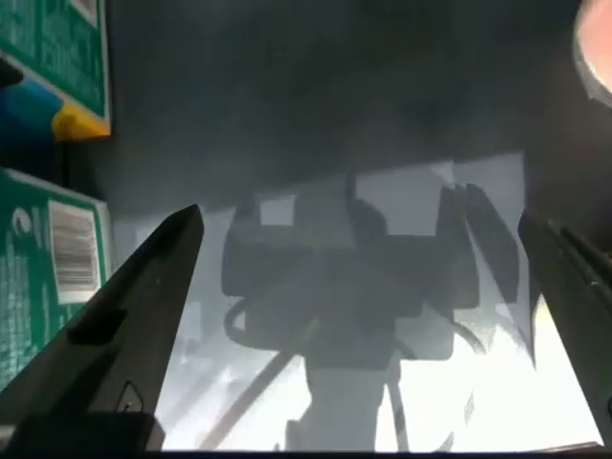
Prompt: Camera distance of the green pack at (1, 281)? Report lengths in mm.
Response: approx. 154 mm

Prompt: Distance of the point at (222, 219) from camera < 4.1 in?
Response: no

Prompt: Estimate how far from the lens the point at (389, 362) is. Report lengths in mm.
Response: approx. 193 mm

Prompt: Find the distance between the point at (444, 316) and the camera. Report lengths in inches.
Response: approx. 7.7 in

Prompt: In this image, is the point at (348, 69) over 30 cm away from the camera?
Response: no

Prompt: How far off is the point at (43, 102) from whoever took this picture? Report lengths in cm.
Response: approx. 19.7 cm

